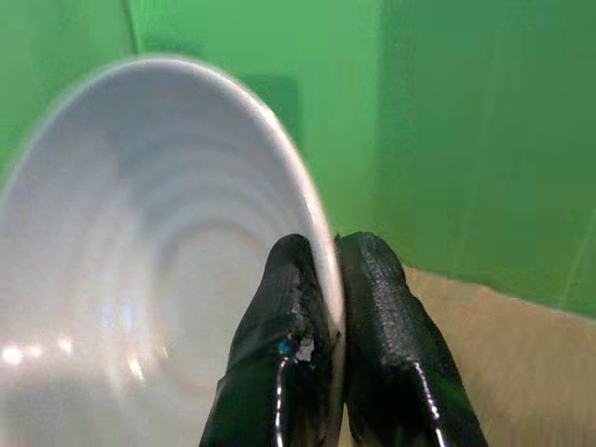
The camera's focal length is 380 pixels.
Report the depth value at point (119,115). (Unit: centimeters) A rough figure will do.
About 13 centimeters from the camera.
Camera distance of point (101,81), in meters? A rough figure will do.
The depth is 0.12 meters.
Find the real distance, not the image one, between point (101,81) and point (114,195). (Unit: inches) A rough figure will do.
Around 2 inches, point to point.
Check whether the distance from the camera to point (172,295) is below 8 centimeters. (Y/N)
N
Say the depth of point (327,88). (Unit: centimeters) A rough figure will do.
The camera is 37 centimeters from point (327,88).
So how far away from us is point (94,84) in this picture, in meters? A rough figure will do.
Close to 0.12 meters.
